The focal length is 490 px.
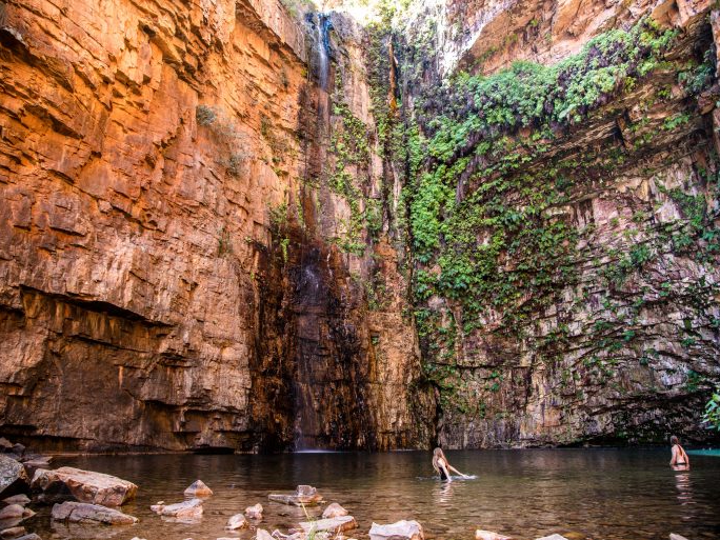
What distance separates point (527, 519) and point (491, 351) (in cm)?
1776

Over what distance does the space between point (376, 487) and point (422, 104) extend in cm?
2181

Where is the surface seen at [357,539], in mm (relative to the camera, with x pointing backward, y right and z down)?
(-4521, -23, 2503)

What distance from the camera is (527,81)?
2176 centimetres

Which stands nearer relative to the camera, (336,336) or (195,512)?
(195,512)

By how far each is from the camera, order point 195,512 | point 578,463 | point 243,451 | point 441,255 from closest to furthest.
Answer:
point 195,512 → point 578,463 → point 243,451 → point 441,255

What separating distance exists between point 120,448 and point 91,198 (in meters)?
7.01

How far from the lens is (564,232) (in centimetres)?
2186

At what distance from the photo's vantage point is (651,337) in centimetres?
1961

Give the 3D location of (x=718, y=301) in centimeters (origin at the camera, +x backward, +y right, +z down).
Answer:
(-1811, 1352, 119)

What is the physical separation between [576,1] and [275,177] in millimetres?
14943

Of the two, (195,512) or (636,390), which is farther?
(636,390)

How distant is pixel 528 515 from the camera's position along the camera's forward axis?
18.7 feet

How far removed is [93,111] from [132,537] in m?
12.9

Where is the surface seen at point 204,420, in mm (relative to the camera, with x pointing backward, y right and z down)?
(-15801, -5009, 4860)

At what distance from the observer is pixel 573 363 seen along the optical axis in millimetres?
21105

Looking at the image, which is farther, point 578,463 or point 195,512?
point 578,463

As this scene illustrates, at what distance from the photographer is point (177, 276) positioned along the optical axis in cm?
1578

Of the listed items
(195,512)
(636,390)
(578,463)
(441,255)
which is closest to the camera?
(195,512)

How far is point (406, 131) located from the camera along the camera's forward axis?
26.3 meters

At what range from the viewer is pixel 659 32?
1765cm

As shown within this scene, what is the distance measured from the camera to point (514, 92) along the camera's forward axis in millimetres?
21803

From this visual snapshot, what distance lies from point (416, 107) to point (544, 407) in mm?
16404
